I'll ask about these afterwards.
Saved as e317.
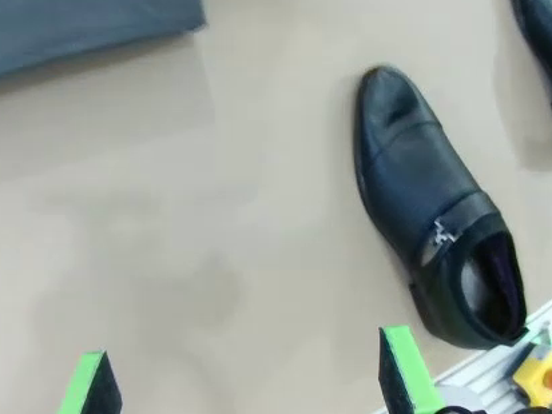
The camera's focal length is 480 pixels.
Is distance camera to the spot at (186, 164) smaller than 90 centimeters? yes
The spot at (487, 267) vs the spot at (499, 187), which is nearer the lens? The spot at (487, 267) is nearer the lens.
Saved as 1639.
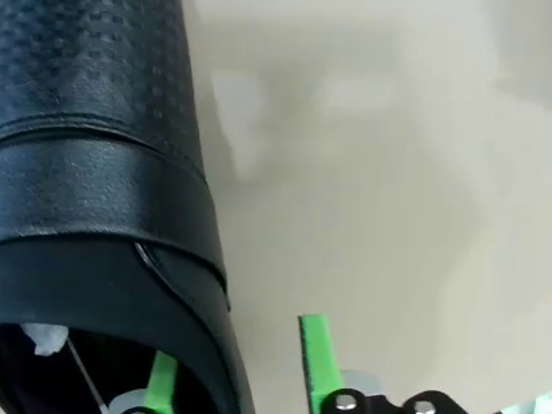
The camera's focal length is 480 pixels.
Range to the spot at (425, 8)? Roughly 17.4 centimeters from the viewpoint.
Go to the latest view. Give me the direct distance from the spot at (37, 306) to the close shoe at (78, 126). 4.1 centimeters
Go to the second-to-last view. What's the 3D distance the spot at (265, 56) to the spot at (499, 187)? Somewhere around 28.9 centimeters.
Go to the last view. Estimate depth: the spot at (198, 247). The camera is 11.0 centimeters from the spot at (198, 247).
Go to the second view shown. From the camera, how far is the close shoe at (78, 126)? The depth is 10.1 centimeters.
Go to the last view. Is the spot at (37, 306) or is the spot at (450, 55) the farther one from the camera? I think the spot at (450, 55).
